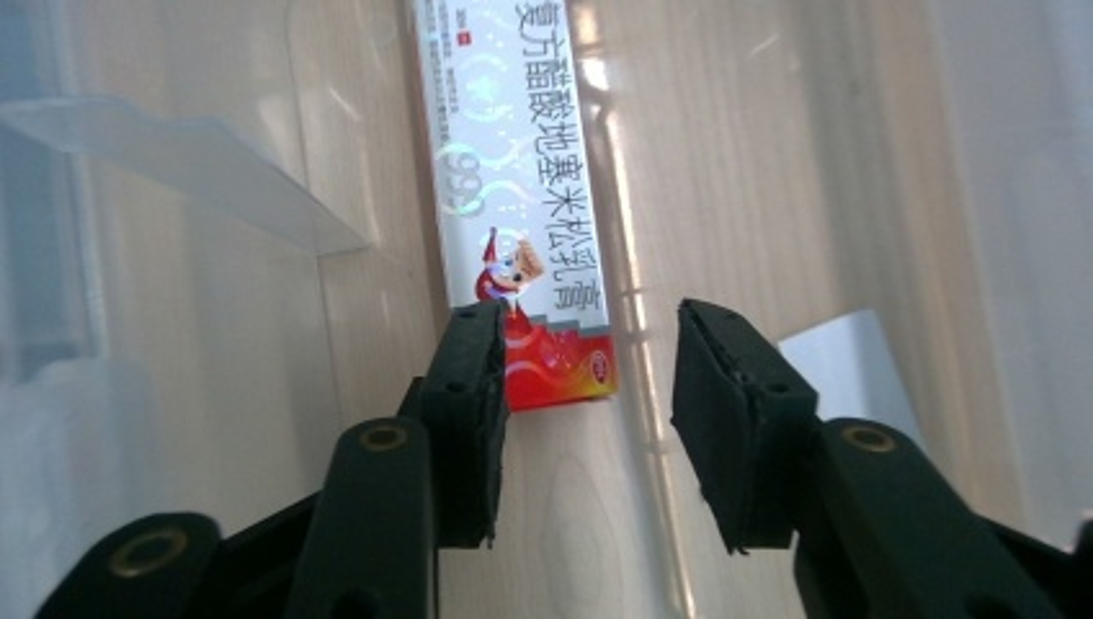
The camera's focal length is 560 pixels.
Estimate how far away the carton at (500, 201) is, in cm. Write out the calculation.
Physical size ≈ 3.7 cm
Edge pixels: (440, 209), (588, 190)
Size in pixels = √((588 - 440)² + (209 - 190)²) = 149 px
Distance = focal length × physical size / size in pixels = 560 × 3.7 / 149 = 13.9 cm
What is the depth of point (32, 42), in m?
0.157
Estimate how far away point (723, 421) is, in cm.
8.3
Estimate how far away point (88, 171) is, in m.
0.157
